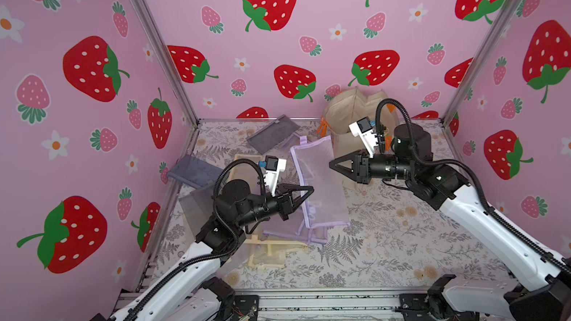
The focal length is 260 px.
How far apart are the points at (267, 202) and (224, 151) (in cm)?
58.6
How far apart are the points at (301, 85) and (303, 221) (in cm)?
56.9
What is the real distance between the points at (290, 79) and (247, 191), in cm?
68.2
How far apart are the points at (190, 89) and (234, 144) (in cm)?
30.3
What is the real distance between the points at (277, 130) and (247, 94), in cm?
20.6
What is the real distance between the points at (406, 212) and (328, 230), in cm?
29.6
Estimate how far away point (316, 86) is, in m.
1.136
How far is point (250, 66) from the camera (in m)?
1.062
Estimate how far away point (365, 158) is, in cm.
57.7
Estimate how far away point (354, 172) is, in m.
0.610
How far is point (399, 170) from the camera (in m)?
0.577
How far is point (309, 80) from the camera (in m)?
1.117
